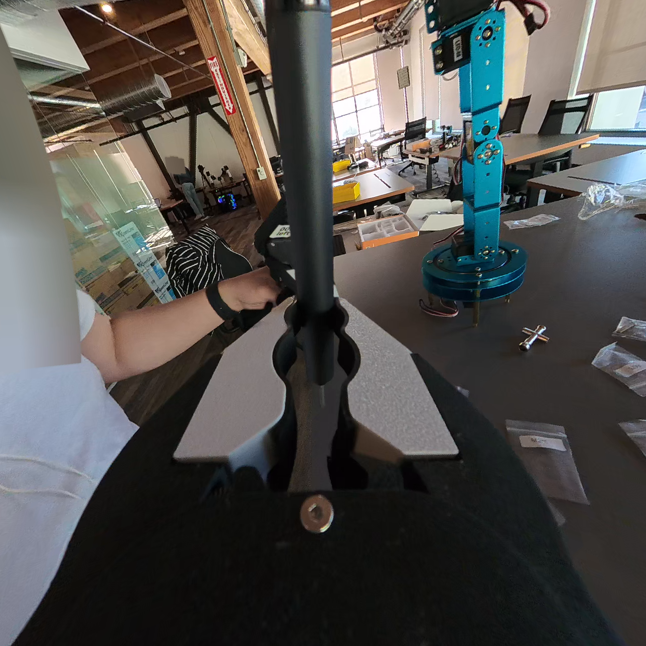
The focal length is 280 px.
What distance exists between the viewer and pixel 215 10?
2492mm

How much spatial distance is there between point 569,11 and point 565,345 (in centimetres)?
562.5

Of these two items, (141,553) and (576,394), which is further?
(576,394)

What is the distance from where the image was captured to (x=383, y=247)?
65.2 centimetres

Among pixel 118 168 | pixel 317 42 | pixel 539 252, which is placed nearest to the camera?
pixel 317 42

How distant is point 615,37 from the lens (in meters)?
3.055

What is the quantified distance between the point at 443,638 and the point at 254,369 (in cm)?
6.9

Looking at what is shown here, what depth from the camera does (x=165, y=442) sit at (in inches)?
2.61

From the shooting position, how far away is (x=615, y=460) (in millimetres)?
211

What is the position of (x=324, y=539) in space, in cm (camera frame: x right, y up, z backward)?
(0.0, -3.7, -4.7)

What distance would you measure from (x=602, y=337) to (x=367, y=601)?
0.397 metres

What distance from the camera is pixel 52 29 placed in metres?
2.482

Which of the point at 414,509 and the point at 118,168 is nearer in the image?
the point at 414,509

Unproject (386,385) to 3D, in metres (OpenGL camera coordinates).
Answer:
(0.019, -0.018, -0.082)

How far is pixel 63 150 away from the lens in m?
2.402

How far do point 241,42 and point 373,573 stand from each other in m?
6.442

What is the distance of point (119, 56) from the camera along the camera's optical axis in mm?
4495

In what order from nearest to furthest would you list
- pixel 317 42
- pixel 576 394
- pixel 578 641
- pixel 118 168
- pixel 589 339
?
pixel 578 641, pixel 317 42, pixel 576 394, pixel 589 339, pixel 118 168

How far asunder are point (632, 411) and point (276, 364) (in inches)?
12.56

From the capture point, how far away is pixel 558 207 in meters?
0.583

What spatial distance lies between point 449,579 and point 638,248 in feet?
1.962

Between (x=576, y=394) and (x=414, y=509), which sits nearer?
(x=414, y=509)

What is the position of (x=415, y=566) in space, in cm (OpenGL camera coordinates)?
(1.5, -3.9, -4.4)
